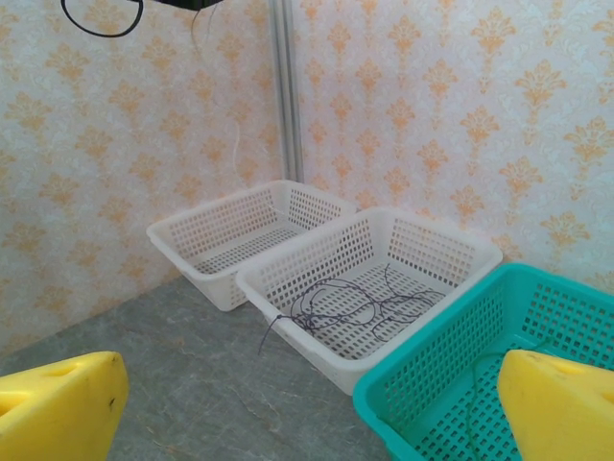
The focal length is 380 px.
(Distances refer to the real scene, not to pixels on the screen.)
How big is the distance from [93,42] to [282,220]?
0.51m

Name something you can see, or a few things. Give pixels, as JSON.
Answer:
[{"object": "pale strand", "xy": [236, 145]}]

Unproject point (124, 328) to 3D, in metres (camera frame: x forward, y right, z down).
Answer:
(0.623, -0.312, 0.170)

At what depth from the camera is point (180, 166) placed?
0.74 m

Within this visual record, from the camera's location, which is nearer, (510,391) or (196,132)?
(510,391)

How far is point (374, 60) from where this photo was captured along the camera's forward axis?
25.53 inches

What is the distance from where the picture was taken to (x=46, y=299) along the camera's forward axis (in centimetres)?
64.7

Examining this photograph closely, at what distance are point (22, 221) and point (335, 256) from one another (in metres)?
0.51

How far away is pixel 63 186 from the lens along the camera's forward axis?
0.61m

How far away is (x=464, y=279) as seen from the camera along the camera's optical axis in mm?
623

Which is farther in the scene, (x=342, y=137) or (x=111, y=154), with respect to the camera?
(x=342, y=137)

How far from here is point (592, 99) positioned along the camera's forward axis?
44.1 centimetres

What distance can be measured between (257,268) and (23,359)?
38.9 centimetres

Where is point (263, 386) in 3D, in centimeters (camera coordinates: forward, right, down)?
(50.6, -6.4, 21.5)

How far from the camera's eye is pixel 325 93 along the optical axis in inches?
30.08

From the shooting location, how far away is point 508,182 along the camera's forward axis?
54.9cm

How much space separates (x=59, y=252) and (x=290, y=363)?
0.44m

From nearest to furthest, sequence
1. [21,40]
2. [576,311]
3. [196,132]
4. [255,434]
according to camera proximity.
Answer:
[255,434], [576,311], [21,40], [196,132]
